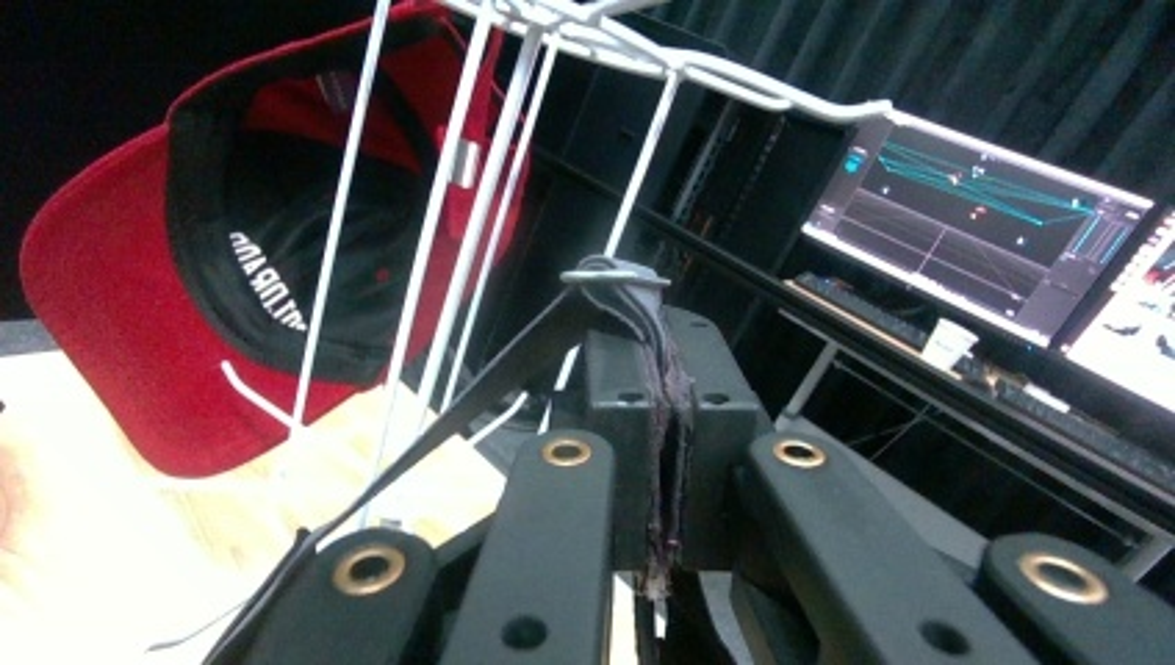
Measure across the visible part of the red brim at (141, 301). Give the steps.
Actual size ≈ 16.0 cm
Opposite edges: (78, 178), (227, 466)
Size in the image = √((227 - 78)² + (466 - 178)²) = 324 px
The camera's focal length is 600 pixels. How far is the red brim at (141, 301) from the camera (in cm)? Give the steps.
Depth = focal length · actual size / size in the image = 600 · 16.0 / 324 = 29.6 cm
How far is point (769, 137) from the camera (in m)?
1.91
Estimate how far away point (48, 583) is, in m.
0.36
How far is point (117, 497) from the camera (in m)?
0.43
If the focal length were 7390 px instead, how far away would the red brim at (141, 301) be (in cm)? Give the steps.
Depth = focal length · actual size / size in the image = 7390 · 16.0 / 324 = 364.9 cm
